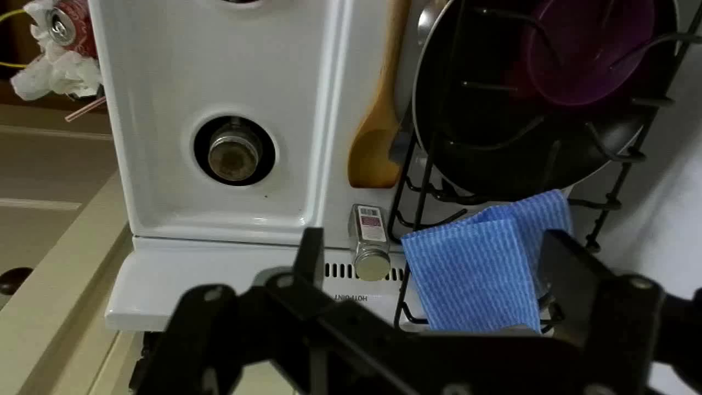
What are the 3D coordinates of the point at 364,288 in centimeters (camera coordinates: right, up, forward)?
(1.5, -12.5, 56.0)

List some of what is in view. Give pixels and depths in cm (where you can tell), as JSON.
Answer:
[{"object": "grate", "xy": [491, 147]}, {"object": "pan", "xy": [471, 116], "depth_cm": 43.8}]

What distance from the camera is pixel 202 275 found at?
53.9cm

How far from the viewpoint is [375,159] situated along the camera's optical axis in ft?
1.632

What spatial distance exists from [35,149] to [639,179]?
1.358 meters

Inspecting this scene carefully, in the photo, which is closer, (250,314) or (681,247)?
(250,314)

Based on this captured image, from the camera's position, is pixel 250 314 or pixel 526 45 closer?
pixel 250 314

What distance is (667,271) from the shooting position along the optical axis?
18.44 inches

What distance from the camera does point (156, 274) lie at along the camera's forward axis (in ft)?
1.745

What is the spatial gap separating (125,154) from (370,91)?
0.978ft

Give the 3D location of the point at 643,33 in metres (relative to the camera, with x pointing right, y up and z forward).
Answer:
(0.261, 0.149, 0.362)

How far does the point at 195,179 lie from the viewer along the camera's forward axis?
0.533 m

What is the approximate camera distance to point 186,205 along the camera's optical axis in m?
0.554

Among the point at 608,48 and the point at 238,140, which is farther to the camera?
the point at 238,140

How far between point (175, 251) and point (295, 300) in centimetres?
50.8

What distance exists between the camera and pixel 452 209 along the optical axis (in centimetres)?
56.2

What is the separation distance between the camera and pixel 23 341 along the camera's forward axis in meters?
0.536

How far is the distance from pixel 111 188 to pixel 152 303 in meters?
0.362
